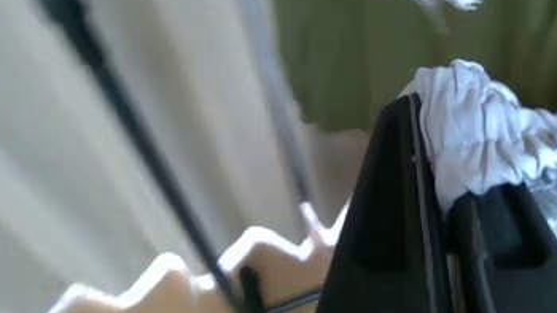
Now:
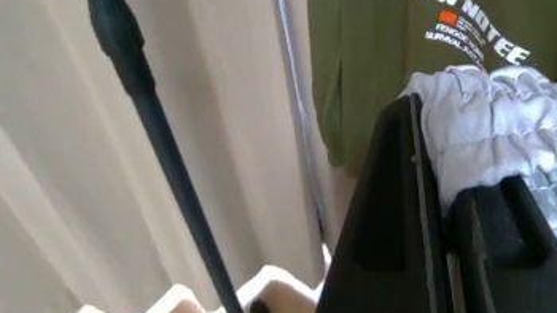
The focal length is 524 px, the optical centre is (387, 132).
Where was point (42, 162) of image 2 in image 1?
[6, 144]
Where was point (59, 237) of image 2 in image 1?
[36, 217]
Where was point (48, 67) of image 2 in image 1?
out of view
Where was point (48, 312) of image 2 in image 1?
[37, 294]
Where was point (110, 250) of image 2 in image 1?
[90, 226]
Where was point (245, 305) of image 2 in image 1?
[233, 269]
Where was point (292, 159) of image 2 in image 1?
[262, 121]
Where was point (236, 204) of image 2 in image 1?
[212, 170]
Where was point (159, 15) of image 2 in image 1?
out of view
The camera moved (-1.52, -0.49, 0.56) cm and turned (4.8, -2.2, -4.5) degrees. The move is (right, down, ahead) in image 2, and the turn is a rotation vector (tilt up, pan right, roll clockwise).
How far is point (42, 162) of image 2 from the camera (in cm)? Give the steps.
Match in image 1: (6, 144)
Lens distortion: small
Without the rotation = (6, 144) rotated by (-4.8, 2.2, 4.5) degrees = (33, 159)
Disparity in x = 33 - 42 = -9 px, too small to triangulate
Depth by eye ≈ 73.2 cm
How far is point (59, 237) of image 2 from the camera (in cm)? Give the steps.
Match in image 1: (36, 217)
Lens distortion: small
Without the rotation = (36, 217) rotated by (-4.8, 2.2, 4.5) degrees = (52, 233)
Disparity in x = 52 - 59 = -7 px, too small to triangulate
Depth by eye ≈ 85.2 cm
